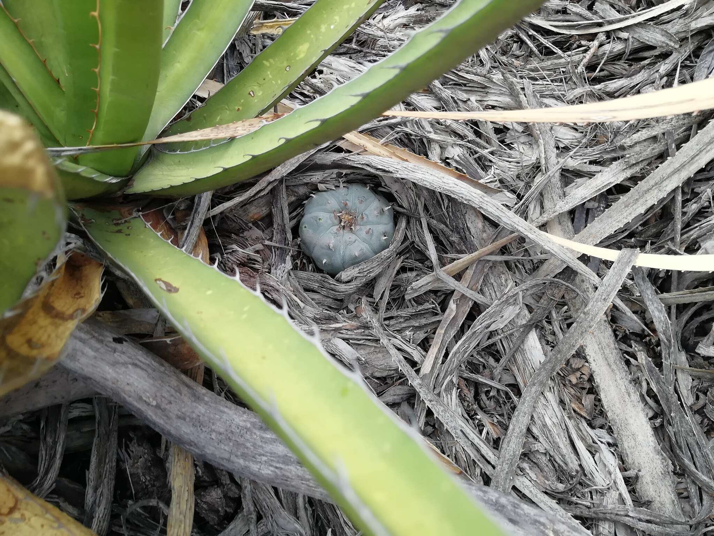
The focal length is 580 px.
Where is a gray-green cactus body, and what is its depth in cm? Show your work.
Position in the image: (346, 227)
Opposite edges: (302, 244), (390, 209)
Span in the image = √((390 − 302)² + (244 − 209)²) = 95 px
Physical span ≈ 5.2 cm
Depth = focal length × physical span ÷ span in the image = 580 × 5.2 ÷ 95 = 31.7 cm
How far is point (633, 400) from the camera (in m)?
0.29
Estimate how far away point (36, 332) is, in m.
0.19
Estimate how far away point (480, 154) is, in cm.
32.2
